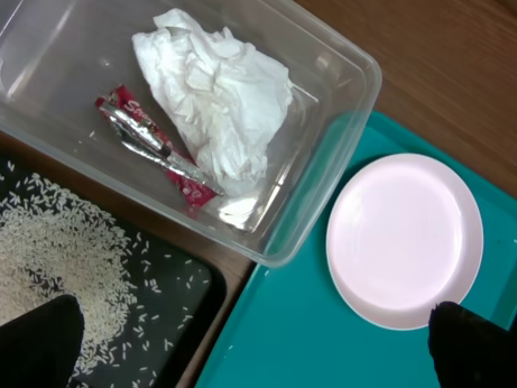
Give the distance from the end effector fingertips to the teal tray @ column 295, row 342. (in metres) Leave out the unit.
0.312

Align with the red wrapper: left or right?
left

How far in front of the end effector tip, along its axis, is the red wrapper? (in metres) Leave out the unit.
0.233

